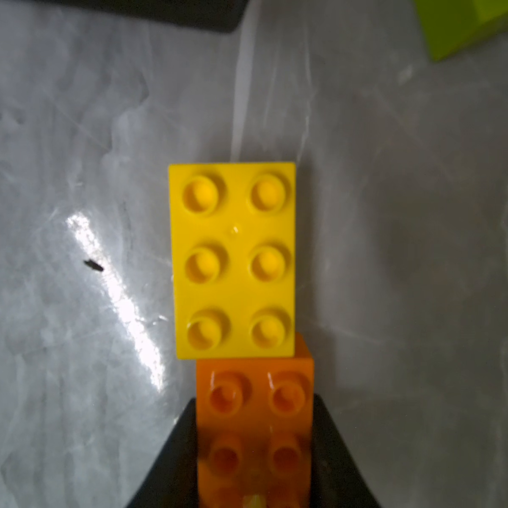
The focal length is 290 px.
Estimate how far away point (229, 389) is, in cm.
7.6
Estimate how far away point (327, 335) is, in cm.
9.6
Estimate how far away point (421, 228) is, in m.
0.092
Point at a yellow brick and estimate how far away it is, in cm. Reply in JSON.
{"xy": [233, 259], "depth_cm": 7.3}
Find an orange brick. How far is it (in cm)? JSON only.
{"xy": [255, 422], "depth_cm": 7.6}
